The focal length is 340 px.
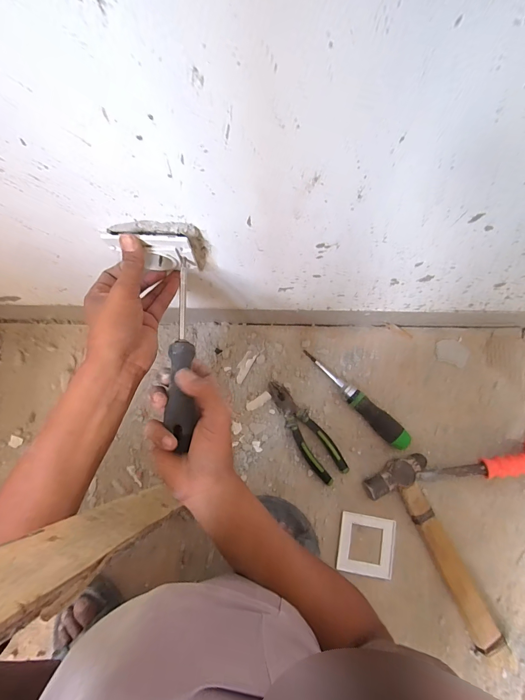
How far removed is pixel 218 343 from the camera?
0.605 m

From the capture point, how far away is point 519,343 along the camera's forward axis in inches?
23.73

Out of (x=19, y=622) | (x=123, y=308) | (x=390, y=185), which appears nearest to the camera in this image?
(x=19, y=622)

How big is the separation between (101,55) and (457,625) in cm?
75.7

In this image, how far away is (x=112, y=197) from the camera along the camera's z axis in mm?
281

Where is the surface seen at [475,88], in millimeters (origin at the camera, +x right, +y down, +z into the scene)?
(115, -141, 184)

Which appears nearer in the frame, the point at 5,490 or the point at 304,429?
the point at 5,490

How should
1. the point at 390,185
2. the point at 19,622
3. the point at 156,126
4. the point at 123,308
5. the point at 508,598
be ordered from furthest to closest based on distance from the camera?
1. the point at 508,598
2. the point at 123,308
3. the point at 390,185
4. the point at 156,126
5. the point at 19,622

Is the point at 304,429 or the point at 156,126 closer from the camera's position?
the point at 156,126

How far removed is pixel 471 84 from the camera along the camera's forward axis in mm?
182

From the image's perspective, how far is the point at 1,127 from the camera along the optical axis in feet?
0.712

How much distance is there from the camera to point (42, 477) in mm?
282

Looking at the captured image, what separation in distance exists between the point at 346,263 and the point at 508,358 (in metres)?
0.415

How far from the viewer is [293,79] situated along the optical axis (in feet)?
0.595

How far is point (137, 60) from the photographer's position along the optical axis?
0.568 ft

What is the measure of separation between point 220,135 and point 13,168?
0.159 m

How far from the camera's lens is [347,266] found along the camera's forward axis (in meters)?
0.391

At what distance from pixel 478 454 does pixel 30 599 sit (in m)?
0.632

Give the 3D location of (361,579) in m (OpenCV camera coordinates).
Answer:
(0.155, 0.360, 0.532)

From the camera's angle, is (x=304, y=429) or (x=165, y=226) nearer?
(x=165, y=226)

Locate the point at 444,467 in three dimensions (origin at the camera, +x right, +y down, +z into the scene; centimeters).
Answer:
(30.2, 19.5, 56.4)

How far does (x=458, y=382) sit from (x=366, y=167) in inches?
18.90

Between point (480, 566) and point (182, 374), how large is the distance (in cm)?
57.3
